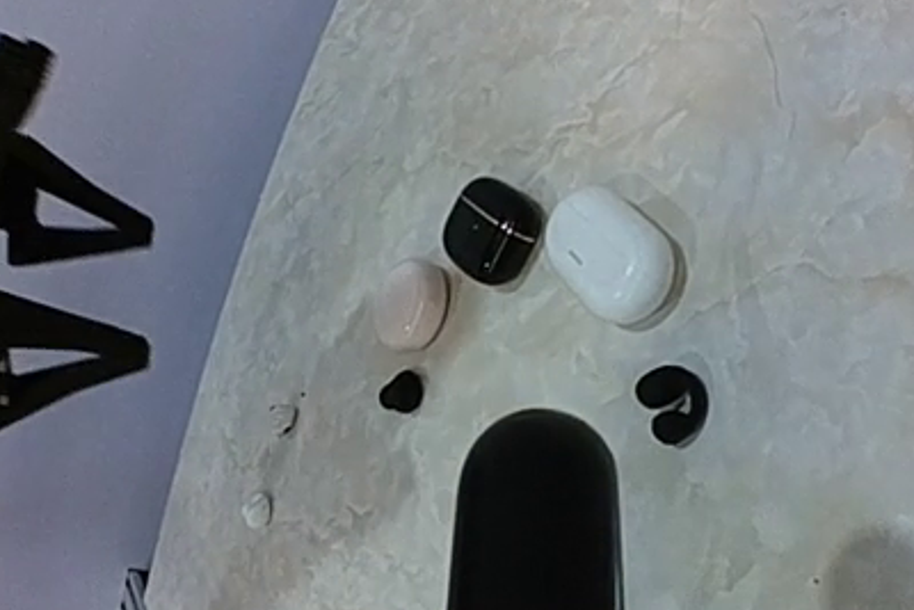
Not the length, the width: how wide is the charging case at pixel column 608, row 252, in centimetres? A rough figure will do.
That'd be about 4cm.
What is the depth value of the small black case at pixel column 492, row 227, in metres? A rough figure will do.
It's roughly 0.35m from the lens.
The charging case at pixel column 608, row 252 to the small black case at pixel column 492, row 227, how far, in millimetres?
It's about 77mm.
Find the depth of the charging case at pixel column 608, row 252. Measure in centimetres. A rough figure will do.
The depth is 29cm.
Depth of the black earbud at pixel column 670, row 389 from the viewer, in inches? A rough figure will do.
10in or so.
